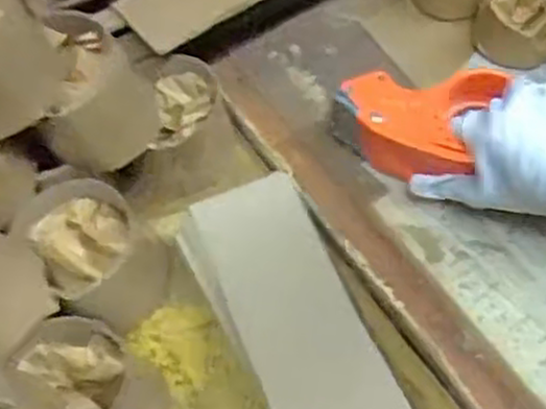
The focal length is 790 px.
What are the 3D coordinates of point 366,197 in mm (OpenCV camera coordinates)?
(74, -5, 627)

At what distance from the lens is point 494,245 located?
23.62 inches

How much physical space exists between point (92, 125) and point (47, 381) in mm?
161

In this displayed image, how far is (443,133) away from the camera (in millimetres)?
582

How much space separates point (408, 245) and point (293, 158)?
0.415 feet

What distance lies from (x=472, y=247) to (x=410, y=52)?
0.758 ft

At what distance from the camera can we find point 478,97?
0.619m

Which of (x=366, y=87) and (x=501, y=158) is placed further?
(x=366, y=87)

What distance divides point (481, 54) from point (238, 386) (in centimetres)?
34.8

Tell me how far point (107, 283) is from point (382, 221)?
0.659 ft

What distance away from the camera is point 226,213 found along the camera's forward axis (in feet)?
1.818

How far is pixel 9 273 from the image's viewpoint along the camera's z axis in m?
0.523

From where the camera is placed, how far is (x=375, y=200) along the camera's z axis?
62.4 centimetres

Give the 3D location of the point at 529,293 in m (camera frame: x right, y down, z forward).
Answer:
(0.190, 0.068, 0.572)

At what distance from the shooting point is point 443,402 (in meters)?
0.537

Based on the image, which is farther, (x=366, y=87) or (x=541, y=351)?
(x=366, y=87)

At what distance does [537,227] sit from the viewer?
23.59 inches

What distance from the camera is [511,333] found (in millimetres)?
560

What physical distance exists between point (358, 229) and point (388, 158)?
0.060 m

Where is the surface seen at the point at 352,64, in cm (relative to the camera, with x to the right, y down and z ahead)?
(7.3, -13.0, 72.8)
